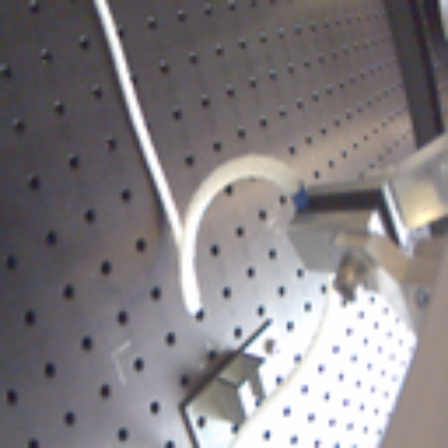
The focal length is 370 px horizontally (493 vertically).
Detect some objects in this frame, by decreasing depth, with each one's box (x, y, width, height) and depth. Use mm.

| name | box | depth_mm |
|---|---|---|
| metal bracket | [182, 322, 112, 126] | 244 |
| white cable | [94, 0, 88, 245] | 211 |

